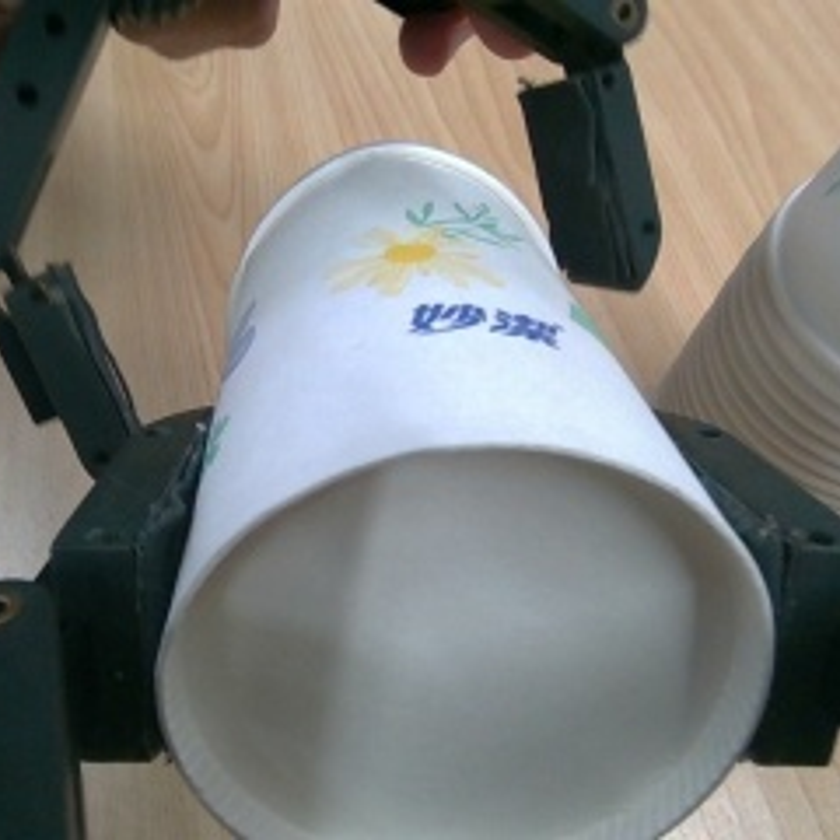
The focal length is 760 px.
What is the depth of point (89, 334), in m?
0.122
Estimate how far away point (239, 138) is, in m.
0.321
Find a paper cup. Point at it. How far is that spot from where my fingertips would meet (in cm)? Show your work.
Where the fingertips would meet: pixel (415, 463), depth ~ 11.2 cm
Paper cup: pixel (467, 642), depth ~ 7.8 cm
Forward = object depth - fingertip depth = 7.8 - 11.2 = -3.4 cm
Right of the fingertips ~ 0.3 cm
Down from the fingertips ~ 1.6 cm
Distance = sqrt(forward**2 + right**2 + down**2) = sqrt((-3.4)**2 + 0.3**2 + 1.6**2) = 3.8 cm
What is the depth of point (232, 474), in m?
0.070
